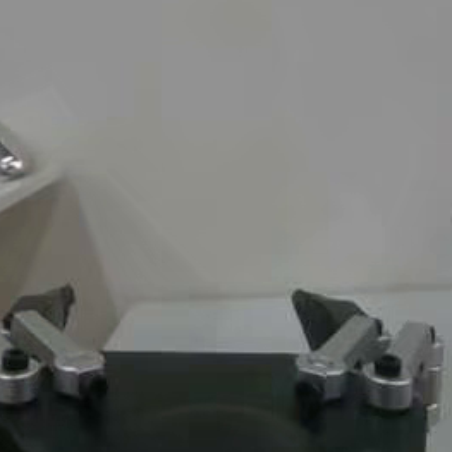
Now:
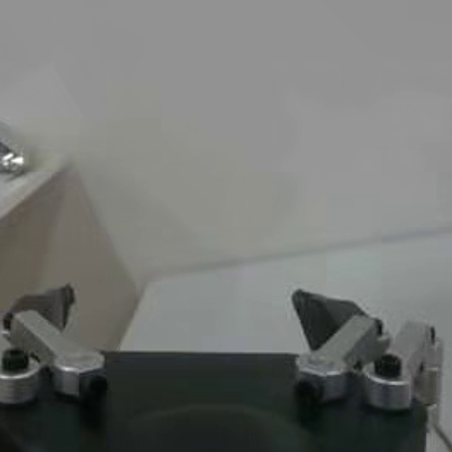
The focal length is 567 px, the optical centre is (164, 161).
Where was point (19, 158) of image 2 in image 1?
[18, 162]
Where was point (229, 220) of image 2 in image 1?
[219, 251]
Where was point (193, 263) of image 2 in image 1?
[177, 290]
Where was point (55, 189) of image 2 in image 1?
[49, 199]
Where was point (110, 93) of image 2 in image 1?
[116, 110]
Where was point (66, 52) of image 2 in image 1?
[78, 64]
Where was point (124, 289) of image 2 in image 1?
[105, 308]
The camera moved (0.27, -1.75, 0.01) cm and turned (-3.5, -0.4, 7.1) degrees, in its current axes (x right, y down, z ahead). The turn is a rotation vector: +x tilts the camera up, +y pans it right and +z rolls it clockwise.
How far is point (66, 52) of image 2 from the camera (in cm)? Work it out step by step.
Same point in image 1: (78, 64)
Lens distortion: small
Without the rotation = (78, 64) rotated by (3.5, 0.4, -7.1) degrees = (67, 39)
Disparity in y = 39 - 52 = -13 px
Pixels from centre = 39 - 161 = -122 px
Depth = (focal length * move down - pixels from centre * move ahead) / disparity = (567 * (-1.75) - (-122) * 0.01) / (-13) = (-992.25 - (-1.22)) / (-13) = -991.03 / (-13) = 76.2 cm
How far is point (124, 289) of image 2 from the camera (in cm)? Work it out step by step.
Same point in image 1: (105, 308)
Lens distortion: small
Without the rotation = (105, 308) rotated by (3.5, 0.4, -7.1) degrees = (126, 277)
Disparity in y = 277 - 289 = -12 px
Pixels from centre = 277 - 161 = 116 px
Depth = (focal length * move down - pixels from centre * move ahead) / disparity = (567 * (-1.75) - 116 * 0.01) / (-12) = (-992.25 - 1.16) / (-12) = -993.41 / (-12) = 82.8 cm
